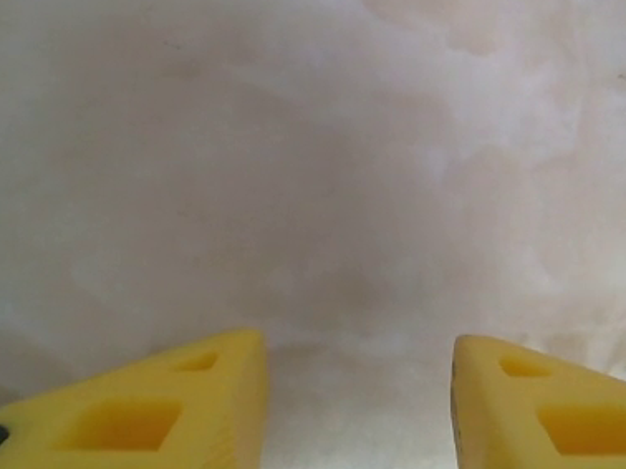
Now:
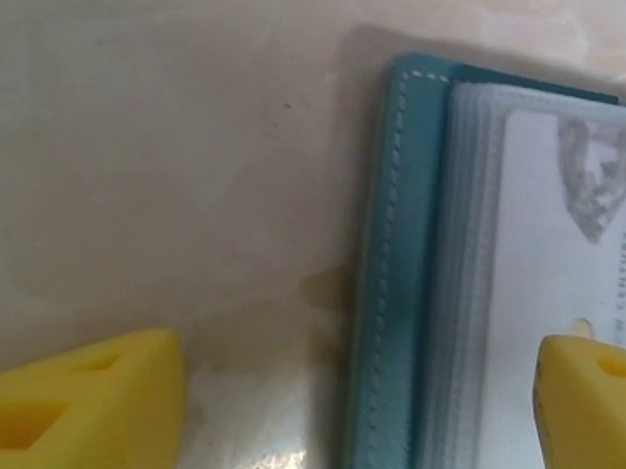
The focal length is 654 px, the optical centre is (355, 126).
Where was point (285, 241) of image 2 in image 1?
out of view
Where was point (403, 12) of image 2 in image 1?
out of view
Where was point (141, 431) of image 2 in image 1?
on the gripper
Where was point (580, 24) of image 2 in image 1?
out of view
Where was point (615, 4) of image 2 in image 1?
out of view
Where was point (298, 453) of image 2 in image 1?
out of view
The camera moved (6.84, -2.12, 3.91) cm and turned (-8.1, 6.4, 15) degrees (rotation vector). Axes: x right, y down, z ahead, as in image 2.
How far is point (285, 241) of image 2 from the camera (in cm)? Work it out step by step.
Same point in image 1: out of view, so can't triangulate
Depth ≈ 10.4 cm
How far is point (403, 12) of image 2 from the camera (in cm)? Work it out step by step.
Same point in image 1: out of view, so can't triangulate
Depth ≈ 11.5 cm
